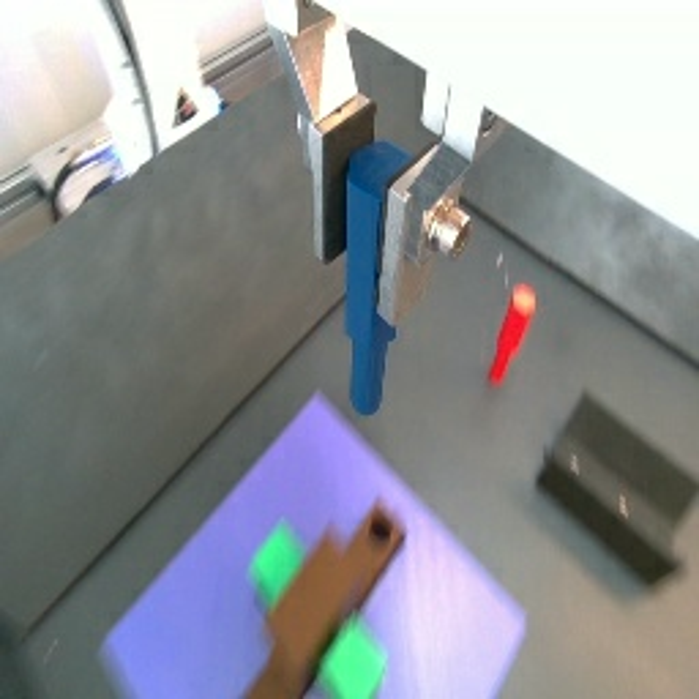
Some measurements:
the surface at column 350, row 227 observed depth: 0.140 meters.
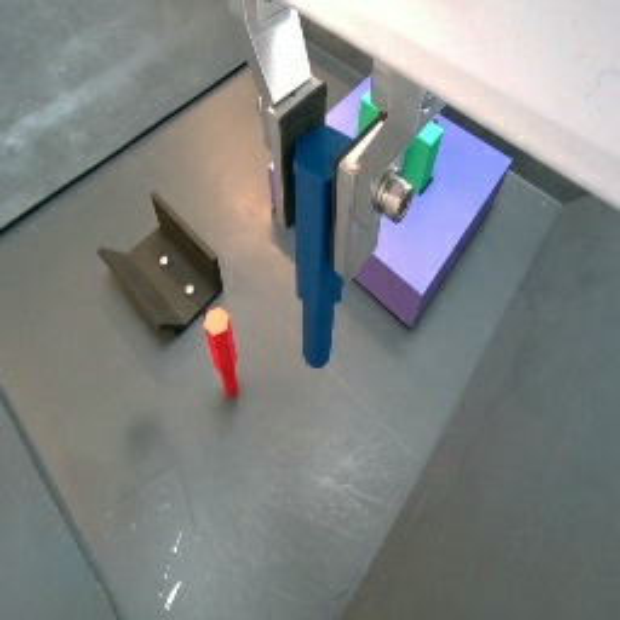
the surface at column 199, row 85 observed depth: 0.639 meters.
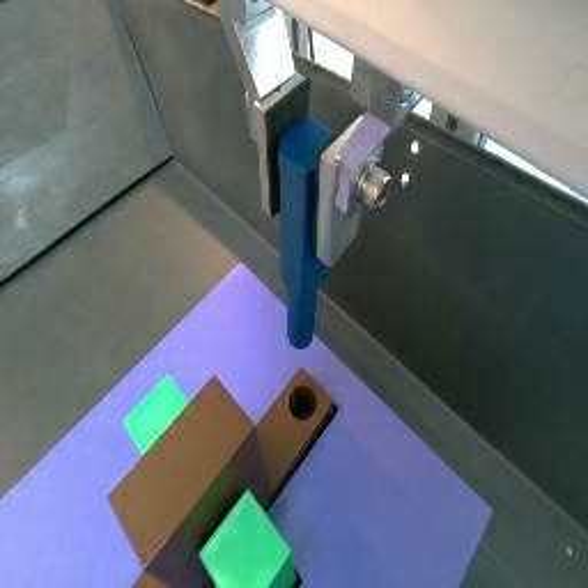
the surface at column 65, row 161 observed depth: 0.431 meters.
